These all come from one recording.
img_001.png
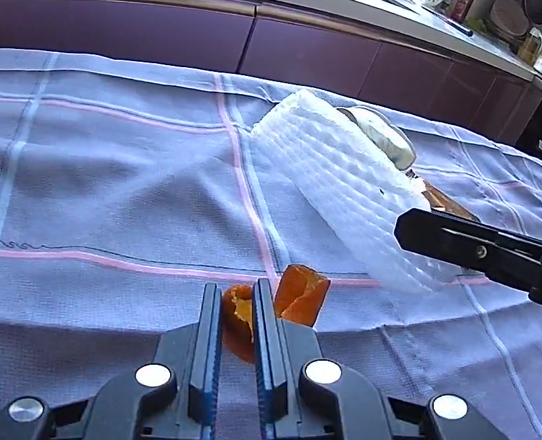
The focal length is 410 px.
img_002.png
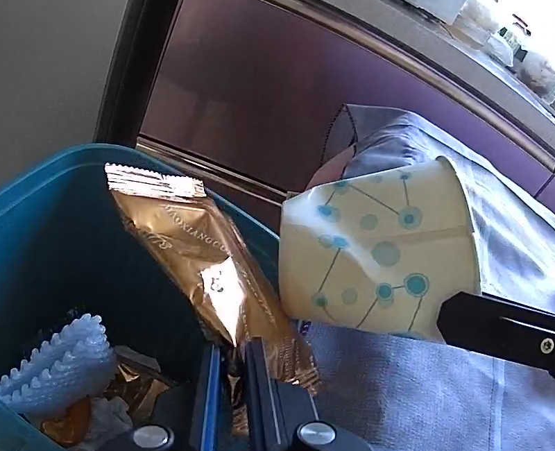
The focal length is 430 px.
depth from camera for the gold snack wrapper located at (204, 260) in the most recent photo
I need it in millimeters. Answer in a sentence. The z-distance from the camera to the gold snack wrapper located at (204, 260) in the most recent photo is 140 mm.
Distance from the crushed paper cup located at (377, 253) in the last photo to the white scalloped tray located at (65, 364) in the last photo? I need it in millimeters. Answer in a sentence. The 3D distance between the white scalloped tray located at (65, 364) in the last photo and the crushed paper cup located at (377, 253) in the last photo comes to 166 mm.
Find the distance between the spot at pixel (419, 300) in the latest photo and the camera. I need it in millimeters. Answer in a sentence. The distance between the lens and the spot at pixel (419, 300) in the latest photo is 146 mm.
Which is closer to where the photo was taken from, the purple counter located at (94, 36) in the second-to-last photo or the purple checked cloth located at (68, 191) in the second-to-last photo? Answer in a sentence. Depth-wise, of the purple counter located at (94, 36) in the second-to-last photo and the purple checked cloth located at (68, 191) in the second-to-last photo, the nearer is the purple checked cloth.
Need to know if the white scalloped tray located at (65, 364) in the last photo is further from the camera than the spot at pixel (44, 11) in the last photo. No.
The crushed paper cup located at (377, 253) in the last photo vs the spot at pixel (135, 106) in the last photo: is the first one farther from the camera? No.
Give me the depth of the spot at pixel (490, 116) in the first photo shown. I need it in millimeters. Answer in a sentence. The spot at pixel (490, 116) in the first photo shown lies at roughly 1415 mm from the camera.
